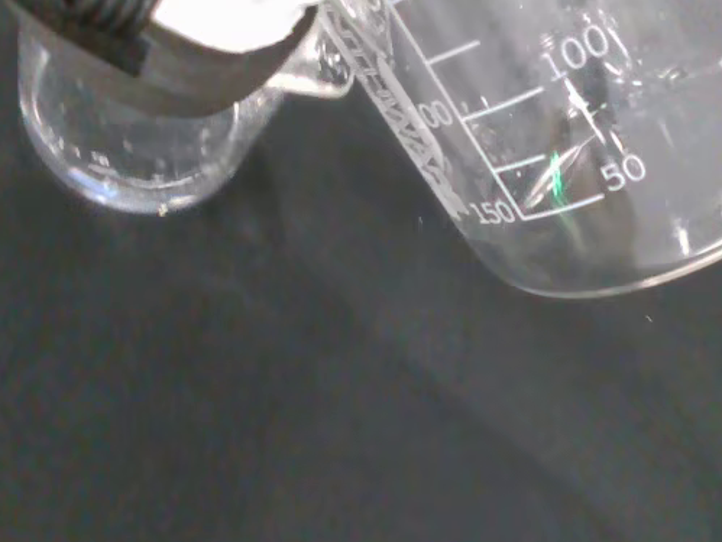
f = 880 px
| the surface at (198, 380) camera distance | 25.7 centimeters |
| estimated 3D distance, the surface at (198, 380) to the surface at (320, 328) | 4.0 centimeters |
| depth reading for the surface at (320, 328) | 27.3 centimeters |
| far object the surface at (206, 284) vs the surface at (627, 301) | the surface at (627, 301) |
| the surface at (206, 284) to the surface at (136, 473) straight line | 5.7 centimeters |
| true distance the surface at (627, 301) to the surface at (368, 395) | 10.7 centimeters |
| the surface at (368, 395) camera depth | 27.4 centimeters |
